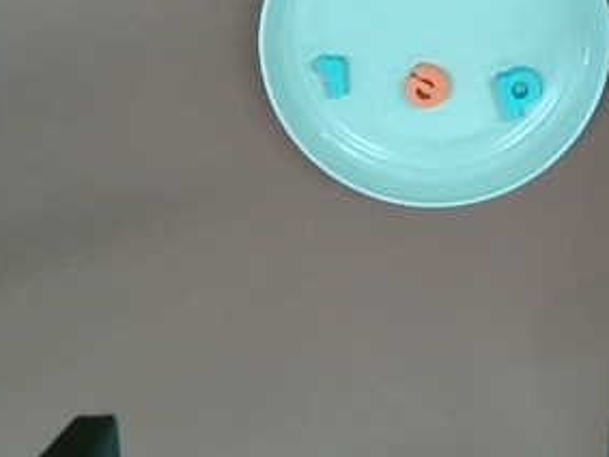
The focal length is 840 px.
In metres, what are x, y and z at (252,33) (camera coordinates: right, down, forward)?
(-0.030, -0.114, 0.489)

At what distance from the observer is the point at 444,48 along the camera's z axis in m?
0.476

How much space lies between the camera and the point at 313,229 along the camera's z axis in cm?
55.5

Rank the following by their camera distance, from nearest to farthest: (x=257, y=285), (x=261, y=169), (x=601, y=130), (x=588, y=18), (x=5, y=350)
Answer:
(x=588, y=18)
(x=601, y=130)
(x=261, y=169)
(x=257, y=285)
(x=5, y=350)

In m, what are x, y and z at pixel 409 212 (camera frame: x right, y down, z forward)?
(0.069, -0.011, 0.539)

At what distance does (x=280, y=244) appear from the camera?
564 millimetres

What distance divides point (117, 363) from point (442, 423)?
0.786ft

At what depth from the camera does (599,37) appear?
1.452ft

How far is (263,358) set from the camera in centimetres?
61.6

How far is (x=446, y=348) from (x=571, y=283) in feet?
0.330

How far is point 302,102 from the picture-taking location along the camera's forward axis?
0.497m

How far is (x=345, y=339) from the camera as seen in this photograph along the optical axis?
59.9cm

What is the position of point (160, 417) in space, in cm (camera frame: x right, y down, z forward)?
(-10.3, 13.7, 65.5)

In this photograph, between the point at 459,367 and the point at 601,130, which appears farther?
the point at 459,367

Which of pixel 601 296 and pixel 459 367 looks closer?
pixel 601 296

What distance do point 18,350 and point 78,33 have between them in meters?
0.248

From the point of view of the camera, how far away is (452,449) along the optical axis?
643 millimetres

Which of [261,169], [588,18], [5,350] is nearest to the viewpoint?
[588,18]

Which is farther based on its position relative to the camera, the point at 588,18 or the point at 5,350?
the point at 5,350

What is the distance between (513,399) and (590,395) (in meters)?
0.057

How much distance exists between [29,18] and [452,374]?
36.5cm

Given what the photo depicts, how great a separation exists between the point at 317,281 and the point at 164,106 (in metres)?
0.155

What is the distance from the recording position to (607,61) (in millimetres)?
444
